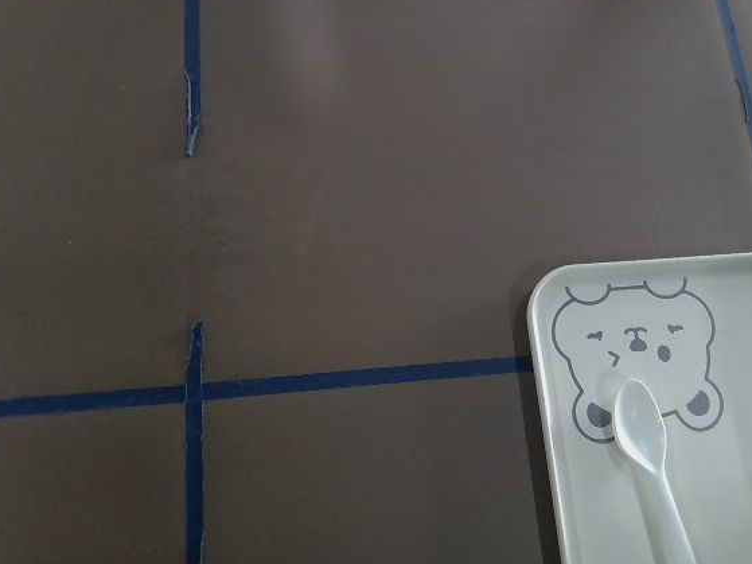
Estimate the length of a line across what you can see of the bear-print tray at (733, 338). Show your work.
True size: about 17.3 cm
Edges: (687, 259), (687, 535)
Size in the image = 535 - 259 = 276 px
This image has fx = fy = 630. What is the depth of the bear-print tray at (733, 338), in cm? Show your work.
Distance = focal length * true size / size in the image = 630 * 17.3 / 276 = 39.5 cm
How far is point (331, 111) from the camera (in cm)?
41.6
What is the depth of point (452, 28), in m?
0.445
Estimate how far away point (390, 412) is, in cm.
37.3
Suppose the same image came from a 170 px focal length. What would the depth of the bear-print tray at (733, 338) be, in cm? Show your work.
Distance = focal length * true size / size in the image = 170 * 17.3 / 276 = 10.7 cm
